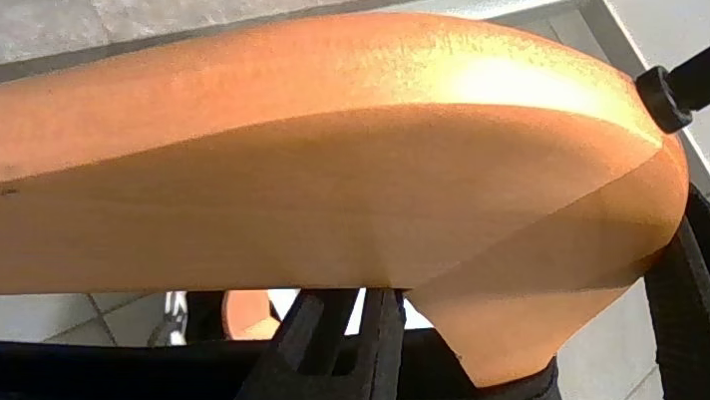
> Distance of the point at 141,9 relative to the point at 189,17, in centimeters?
About 6.1 centimeters.
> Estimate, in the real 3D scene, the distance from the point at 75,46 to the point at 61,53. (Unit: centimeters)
Looks like 2.2 centimeters.
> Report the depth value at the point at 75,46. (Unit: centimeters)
That's 81.8 centimeters.
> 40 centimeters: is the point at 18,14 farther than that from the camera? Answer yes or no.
Yes.
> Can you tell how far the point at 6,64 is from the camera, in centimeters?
Close to 77.0 centimeters.
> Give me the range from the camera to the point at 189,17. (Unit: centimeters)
89.7 centimeters.
